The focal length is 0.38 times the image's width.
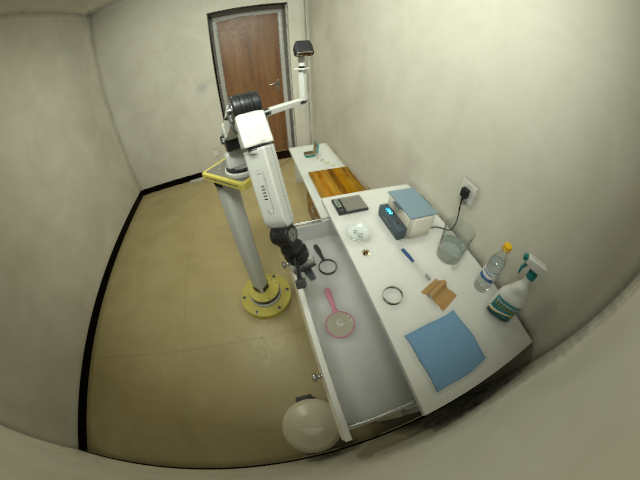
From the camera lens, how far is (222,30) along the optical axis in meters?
1.977

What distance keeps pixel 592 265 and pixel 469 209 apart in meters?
0.535

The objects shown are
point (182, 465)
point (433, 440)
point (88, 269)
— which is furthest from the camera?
point (88, 269)

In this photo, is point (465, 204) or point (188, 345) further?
point (188, 345)

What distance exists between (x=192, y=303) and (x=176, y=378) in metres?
0.592

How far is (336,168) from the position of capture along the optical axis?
2.045 meters

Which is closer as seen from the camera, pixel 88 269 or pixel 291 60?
pixel 88 269

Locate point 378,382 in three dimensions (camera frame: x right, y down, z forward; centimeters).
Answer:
(20.1, 48.9, 71.5)

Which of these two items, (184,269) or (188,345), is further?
(184,269)

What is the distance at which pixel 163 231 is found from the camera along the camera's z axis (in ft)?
7.262

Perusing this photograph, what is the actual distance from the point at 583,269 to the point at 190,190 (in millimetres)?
3438

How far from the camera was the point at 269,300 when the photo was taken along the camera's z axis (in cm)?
152.5

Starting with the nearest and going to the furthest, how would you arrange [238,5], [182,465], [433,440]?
[433,440] → [182,465] → [238,5]

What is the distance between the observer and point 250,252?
128.4cm

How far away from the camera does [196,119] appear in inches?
94.88

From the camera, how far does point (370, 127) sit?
145.8 cm

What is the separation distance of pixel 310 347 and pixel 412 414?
0.750 metres

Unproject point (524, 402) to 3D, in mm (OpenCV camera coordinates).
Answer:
(381, 303, 261)

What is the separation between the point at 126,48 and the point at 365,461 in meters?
3.715

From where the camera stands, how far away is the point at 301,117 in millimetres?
2812

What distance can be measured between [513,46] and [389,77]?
0.777 metres

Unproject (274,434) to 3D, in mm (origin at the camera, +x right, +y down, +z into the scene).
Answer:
(-249, 1063, 1009)

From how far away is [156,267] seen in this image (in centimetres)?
186.5
